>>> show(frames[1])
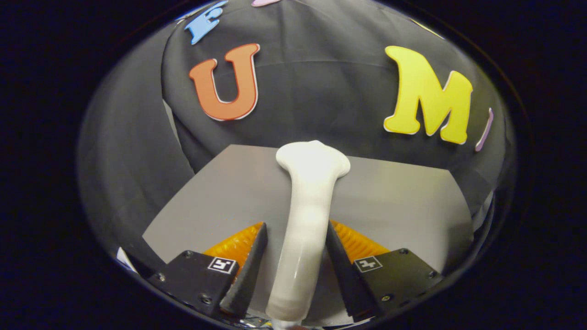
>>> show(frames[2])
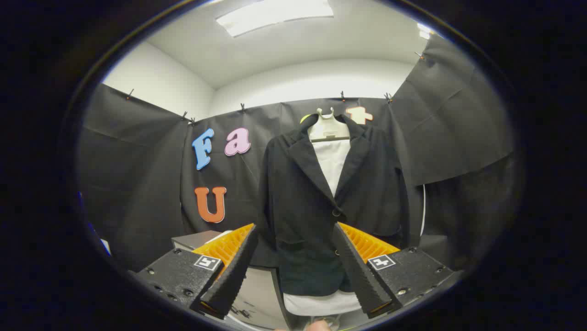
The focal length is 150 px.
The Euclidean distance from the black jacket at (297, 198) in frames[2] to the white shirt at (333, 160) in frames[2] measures 14.9 centimeters.
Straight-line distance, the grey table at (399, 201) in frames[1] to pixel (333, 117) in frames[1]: 29.9 centimeters.
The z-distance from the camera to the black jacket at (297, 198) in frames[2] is 37.7 centimeters.
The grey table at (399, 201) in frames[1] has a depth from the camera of 14.3 centimeters.
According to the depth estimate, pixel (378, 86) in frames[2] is 113.0 centimeters from the camera.
